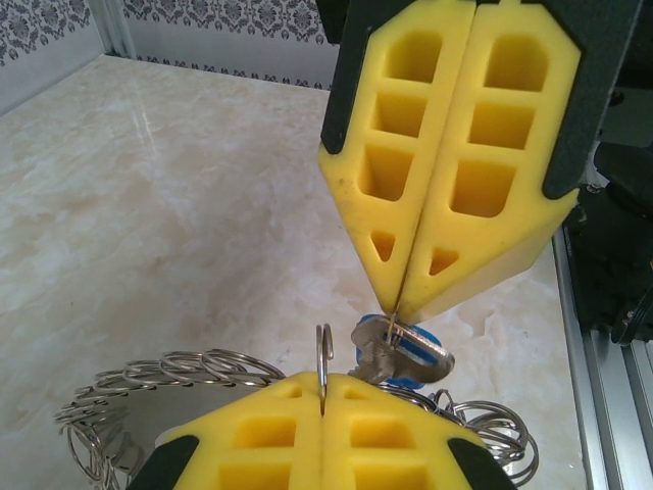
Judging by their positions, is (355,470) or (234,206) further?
(234,206)

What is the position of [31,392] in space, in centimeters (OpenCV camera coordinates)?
(-20.7, 10.3, 28.5)

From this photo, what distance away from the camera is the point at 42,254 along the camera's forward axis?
0.37 metres

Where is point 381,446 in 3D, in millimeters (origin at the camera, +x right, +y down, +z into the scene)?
(11, 37, 74)

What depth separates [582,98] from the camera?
69 millimetres

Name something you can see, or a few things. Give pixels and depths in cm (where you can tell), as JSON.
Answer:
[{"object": "keyring", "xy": [152, 383]}, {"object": "blue key", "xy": [418, 352], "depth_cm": 9.6}]

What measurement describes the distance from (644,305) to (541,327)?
8.3 cm

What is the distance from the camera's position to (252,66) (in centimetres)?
70.6

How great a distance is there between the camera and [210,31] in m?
0.68

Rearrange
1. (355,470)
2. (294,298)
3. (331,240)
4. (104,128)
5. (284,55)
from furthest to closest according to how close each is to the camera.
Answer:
1. (284,55)
2. (104,128)
3. (331,240)
4. (294,298)
5. (355,470)

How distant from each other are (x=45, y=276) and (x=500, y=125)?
39.9cm

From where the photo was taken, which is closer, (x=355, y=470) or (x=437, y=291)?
(x=355, y=470)

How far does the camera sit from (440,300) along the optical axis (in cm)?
8.3

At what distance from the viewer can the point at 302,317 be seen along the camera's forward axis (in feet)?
1.10

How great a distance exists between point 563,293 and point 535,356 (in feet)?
0.26

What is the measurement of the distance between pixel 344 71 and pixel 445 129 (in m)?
0.03

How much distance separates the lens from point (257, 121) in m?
0.55

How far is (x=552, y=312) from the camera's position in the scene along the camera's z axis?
0.34 metres
